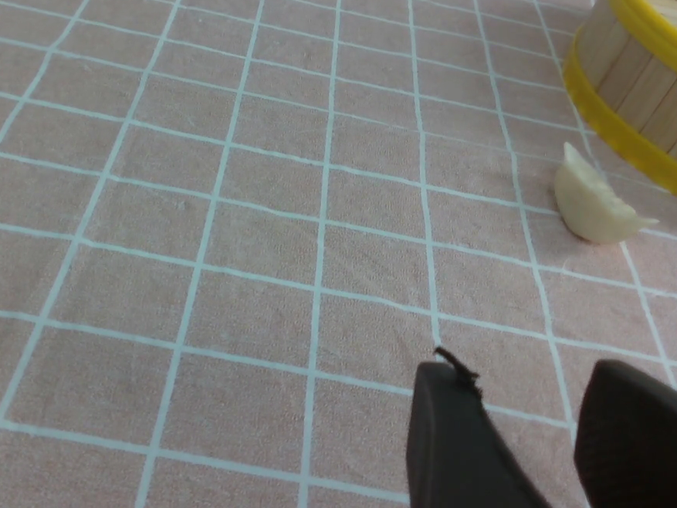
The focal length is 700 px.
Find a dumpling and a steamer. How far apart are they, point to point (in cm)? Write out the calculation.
Dumpling: pixel (594, 202), depth ≈ 32.7 cm
Steamer: pixel (660, 107), depth ≈ 35.9 cm
Difference across the image ≈ 7.0 cm
Depth difference = 35.9 - 32.7 = 3.2 cm
Straight-line distance = √(difference across the image² + depth difference²) = √(7.0² + 3.2²) = 7.7 cm
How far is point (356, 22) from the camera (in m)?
0.444
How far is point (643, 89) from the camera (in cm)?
36.4
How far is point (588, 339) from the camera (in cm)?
29.2
